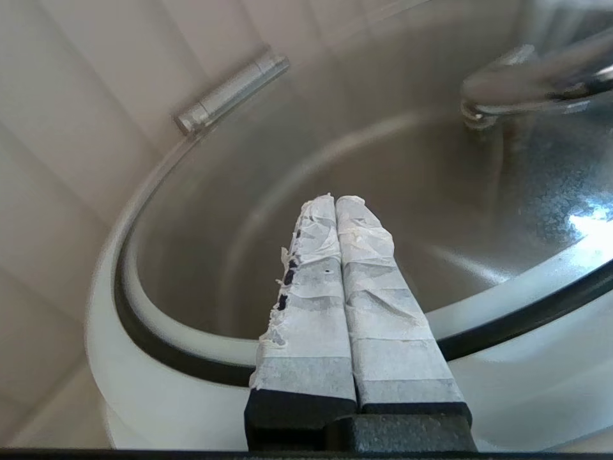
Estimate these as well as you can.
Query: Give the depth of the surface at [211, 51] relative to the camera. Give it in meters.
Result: 0.365 meters
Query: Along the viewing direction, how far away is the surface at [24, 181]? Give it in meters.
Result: 0.291 meters
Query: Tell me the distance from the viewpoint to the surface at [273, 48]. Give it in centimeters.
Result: 40.9 centimeters
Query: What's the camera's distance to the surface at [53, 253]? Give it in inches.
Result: 12.4 inches
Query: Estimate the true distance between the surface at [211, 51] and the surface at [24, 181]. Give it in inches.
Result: 7.3 inches
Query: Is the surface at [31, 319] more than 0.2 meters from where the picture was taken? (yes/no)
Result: yes
